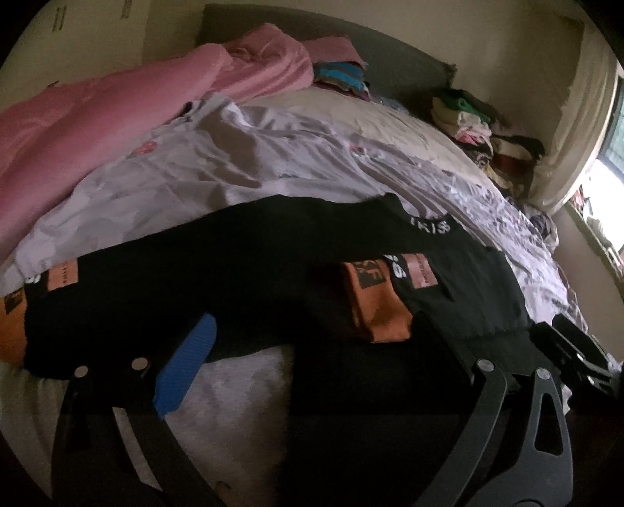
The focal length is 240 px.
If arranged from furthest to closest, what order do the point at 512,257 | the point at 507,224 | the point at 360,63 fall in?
1. the point at 360,63
2. the point at 507,224
3. the point at 512,257

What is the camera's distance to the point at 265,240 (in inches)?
8.62

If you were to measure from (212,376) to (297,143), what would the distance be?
15.52 inches

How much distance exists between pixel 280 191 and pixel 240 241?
96mm

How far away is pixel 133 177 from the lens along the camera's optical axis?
10.31 inches

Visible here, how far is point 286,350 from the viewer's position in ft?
0.574

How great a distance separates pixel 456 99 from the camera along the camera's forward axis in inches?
49.69

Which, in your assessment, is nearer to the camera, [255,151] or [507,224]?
[255,151]

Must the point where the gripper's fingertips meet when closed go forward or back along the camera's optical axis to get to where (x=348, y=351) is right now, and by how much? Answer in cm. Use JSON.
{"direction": "forward", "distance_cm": 4.2}

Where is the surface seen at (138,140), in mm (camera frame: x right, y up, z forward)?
(-322, 201, 326)

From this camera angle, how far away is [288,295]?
0.622 ft

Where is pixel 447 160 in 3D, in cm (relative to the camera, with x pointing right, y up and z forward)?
(57.2, 37.1, 84.9)

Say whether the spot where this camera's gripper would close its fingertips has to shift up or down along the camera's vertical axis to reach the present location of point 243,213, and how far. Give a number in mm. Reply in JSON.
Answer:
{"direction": "up", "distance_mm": 69}

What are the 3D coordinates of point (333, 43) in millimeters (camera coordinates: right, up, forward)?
(154, 1446, 1231)

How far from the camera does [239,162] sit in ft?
1.131

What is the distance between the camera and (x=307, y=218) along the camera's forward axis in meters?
0.255

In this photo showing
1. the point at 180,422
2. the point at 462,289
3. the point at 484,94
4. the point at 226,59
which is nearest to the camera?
the point at 180,422

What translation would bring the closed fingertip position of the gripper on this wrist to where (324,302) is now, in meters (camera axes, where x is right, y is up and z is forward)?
(0.011, -0.010, 0.067)

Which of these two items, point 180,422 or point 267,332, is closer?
point 180,422

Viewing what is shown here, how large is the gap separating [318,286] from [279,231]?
66 millimetres

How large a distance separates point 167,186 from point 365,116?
3.202 ft

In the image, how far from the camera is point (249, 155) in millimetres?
346

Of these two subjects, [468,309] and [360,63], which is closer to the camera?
[468,309]

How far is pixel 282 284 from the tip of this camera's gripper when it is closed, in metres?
0.070

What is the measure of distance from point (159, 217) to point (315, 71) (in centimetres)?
144.1

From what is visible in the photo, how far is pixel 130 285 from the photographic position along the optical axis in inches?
6.33

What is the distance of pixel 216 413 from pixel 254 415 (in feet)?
0.085
